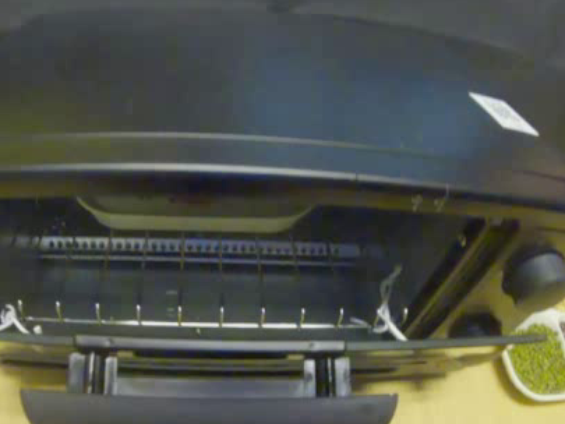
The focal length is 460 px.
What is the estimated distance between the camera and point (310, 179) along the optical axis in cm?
13.9

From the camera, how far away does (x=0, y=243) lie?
22.7 cm

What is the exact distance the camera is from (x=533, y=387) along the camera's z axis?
11.17 inches

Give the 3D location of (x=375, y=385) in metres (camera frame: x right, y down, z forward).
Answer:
(0.069, 0.132, 0.282)

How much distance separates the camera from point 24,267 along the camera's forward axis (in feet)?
0.832

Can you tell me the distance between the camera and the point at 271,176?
137mm

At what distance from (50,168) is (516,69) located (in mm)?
554

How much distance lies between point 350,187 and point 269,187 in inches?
1.02

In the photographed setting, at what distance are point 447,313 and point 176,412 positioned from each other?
160 millimetres

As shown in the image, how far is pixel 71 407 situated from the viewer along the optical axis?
9.9 centimetres

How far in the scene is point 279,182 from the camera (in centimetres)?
13.8

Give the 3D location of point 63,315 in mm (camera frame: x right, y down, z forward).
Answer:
(-136, 72, 247)

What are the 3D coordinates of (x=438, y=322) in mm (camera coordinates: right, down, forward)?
(85, 63, 221)

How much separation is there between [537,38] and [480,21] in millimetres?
87

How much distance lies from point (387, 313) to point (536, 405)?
6.83 inches

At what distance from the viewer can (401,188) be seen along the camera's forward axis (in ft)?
0.475

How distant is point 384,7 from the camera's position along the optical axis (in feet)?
1.389
